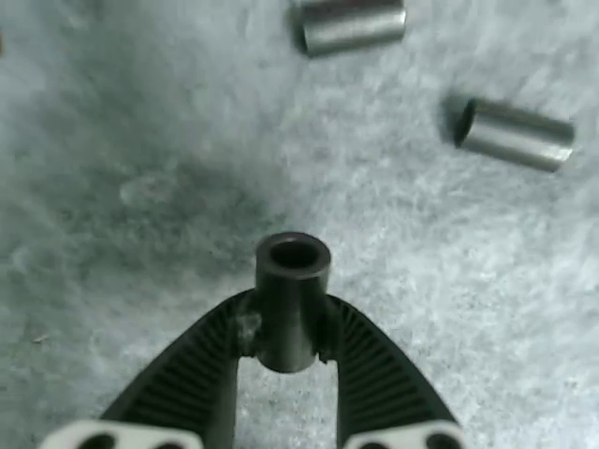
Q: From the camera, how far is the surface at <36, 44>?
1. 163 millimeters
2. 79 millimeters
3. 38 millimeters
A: 1
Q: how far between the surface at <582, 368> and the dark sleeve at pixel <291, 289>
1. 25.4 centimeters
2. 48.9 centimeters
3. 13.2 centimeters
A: 3
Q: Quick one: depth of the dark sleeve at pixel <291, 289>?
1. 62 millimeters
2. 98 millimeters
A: 2
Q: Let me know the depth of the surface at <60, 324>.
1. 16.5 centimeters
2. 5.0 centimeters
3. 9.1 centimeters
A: 1
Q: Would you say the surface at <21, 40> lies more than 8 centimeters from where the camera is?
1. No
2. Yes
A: 2
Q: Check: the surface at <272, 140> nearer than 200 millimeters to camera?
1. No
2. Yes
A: 2
